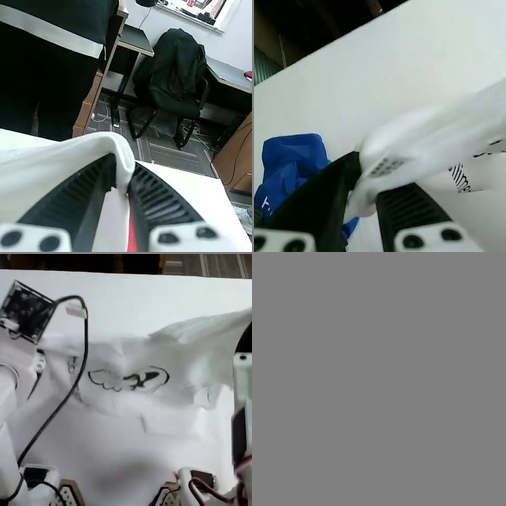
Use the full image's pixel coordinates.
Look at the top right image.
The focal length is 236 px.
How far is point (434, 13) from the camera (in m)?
0.446
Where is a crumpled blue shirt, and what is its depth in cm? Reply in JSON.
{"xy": [286, 168], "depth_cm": 37.6}
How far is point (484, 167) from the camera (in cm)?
32.3
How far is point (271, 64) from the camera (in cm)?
126.7
